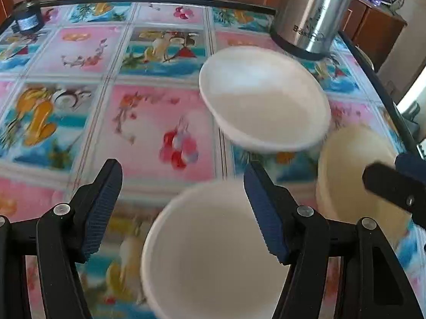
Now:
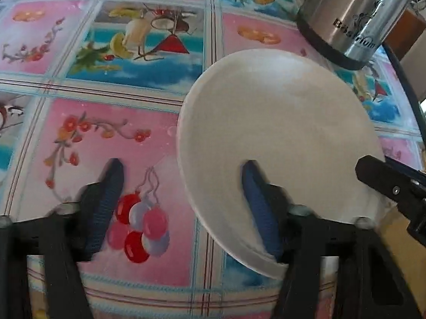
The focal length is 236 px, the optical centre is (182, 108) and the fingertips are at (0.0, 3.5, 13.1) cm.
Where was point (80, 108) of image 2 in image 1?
[133, 90]
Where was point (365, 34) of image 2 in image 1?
[318, 32]
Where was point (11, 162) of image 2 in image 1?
[86, 123]
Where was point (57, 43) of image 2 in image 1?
[106, 54]
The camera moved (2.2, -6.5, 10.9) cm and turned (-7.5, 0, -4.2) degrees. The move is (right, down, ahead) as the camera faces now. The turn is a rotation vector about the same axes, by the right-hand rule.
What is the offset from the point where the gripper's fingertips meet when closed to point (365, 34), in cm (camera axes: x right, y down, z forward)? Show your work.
Same point in image 1: (318, 32)
Lens distortion: too large to triangulate
Estimated depth ≈ 20.4 cm
Right of the camera ≈ 21.5 cm
Down from the camera ≈ -8.7 cm
Offset = (right, down, depth) - fingertips = (21.5, -8.7, 20.4) - (0.0, 3.5, 13.1) = (21.5, -12.2, 7.3) cm
Between the fingers? no
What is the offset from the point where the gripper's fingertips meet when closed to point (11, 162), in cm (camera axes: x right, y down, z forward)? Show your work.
Same point in image 1: (86, 123)
Lens distortion: too large to triangulate
Estimated depth ≈ 14.1 cm
Right of the camera ≈ -13.0 cm
Down from the camera ≈ 4.1 cm
Offset = (right, down, depth) - fingertips = (-13.0, 4.1, 14.1) - (0.0, 3.5, 13.1) = (-13.0, 0.6, 1.0) cm
Between the fingers? no
